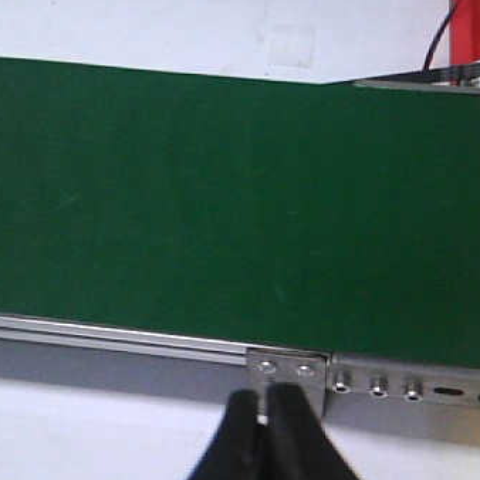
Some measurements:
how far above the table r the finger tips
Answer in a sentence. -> The drop is 21.3 centimetres.
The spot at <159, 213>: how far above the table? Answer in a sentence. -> Its height is 7.2 centimetres.
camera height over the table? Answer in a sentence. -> The camera is at 32.9 centimetres.
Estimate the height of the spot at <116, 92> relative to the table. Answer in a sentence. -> Its height is 7.3 centimetres.
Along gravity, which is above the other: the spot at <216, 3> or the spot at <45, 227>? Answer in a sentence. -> The spot at <45, 227> is higher.
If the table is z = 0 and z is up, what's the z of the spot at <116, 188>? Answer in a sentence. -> It's 7.2 centimetres up.
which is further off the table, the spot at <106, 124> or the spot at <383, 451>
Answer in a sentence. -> It's the spot at <106, 124>.
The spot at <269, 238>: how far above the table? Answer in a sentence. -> It's 7.2 centimetres up.
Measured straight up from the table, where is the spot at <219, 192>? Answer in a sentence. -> Its height is 7.2 centimetres.
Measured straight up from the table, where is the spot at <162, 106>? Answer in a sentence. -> Its height is 7.2 centimetres.
